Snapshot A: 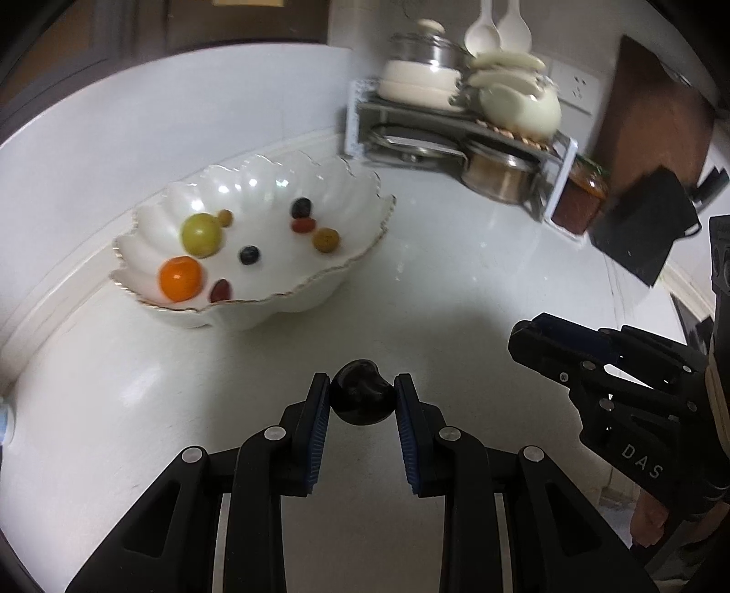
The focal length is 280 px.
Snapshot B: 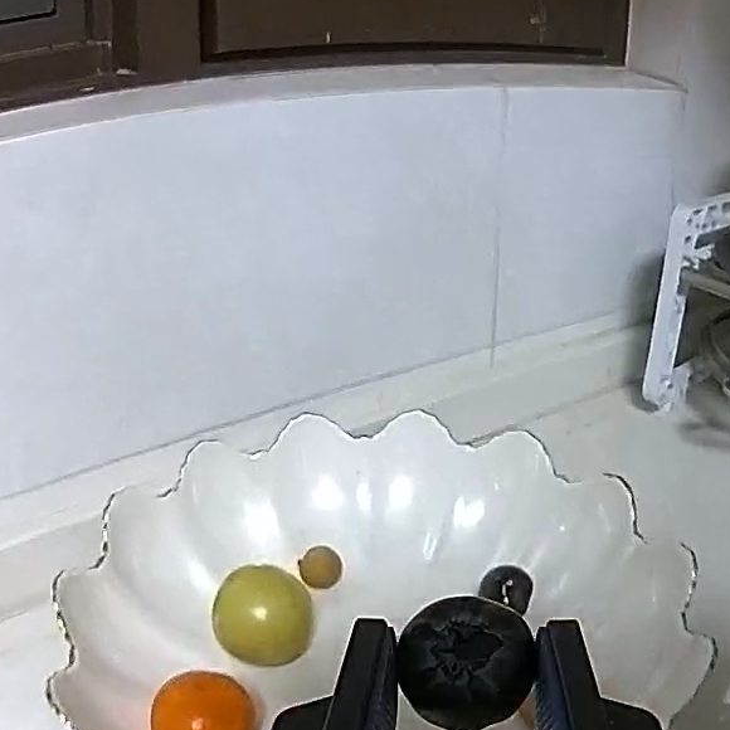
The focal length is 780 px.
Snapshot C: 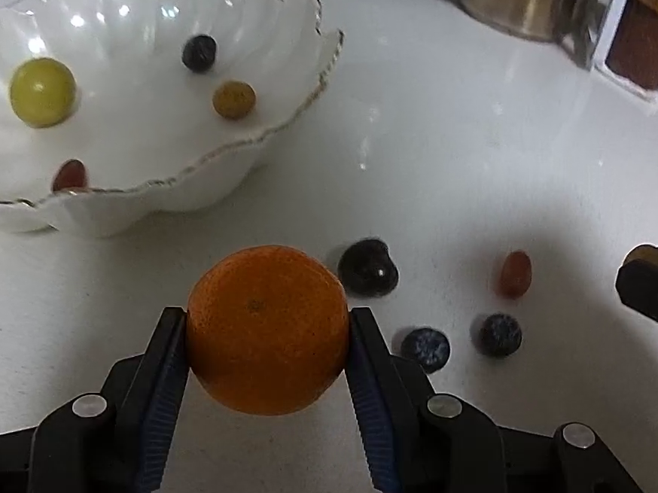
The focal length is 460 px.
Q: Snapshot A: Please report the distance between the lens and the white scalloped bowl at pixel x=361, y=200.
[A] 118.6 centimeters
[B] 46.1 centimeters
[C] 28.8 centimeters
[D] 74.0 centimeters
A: [C] 28.8 centimeters
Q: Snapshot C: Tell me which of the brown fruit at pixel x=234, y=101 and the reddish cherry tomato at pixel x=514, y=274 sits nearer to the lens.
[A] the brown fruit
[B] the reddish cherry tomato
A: [B] the reddish cherry tomato
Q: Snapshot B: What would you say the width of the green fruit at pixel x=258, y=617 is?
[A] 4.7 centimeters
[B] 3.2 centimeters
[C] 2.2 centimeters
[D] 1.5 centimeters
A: [A] 4.7 centimeters
